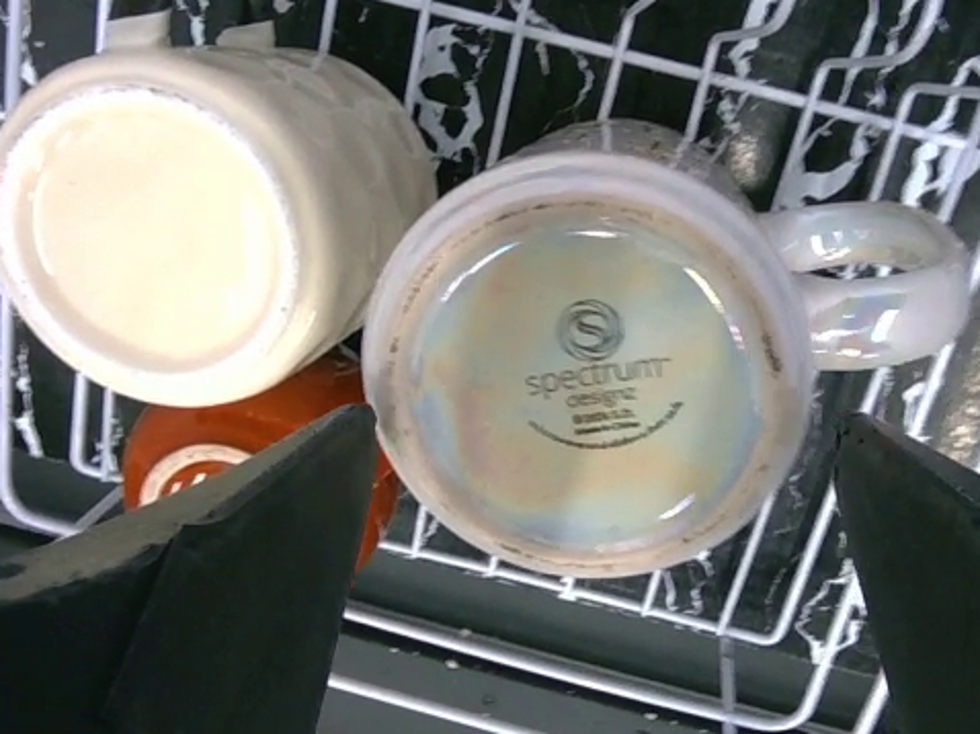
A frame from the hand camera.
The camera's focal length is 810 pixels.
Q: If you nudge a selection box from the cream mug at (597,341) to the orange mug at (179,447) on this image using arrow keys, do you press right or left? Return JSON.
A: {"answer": "left"}
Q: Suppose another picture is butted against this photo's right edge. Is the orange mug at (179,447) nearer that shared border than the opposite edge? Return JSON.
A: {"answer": "no"}
